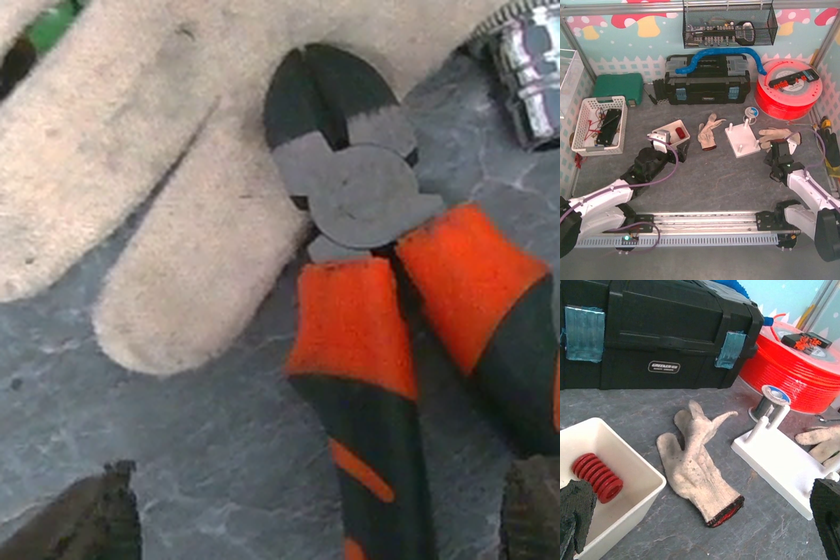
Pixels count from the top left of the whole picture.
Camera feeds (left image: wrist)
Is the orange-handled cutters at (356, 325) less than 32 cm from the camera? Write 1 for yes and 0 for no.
1
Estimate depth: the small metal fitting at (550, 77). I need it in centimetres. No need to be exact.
Somewhere near 13 cm.
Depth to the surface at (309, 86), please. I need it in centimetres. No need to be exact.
14 cm.
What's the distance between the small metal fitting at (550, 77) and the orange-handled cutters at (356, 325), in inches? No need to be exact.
~2 in
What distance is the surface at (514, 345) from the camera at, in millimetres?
119 mm or so.
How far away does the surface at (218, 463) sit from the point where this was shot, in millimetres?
Depth: 144 mm.
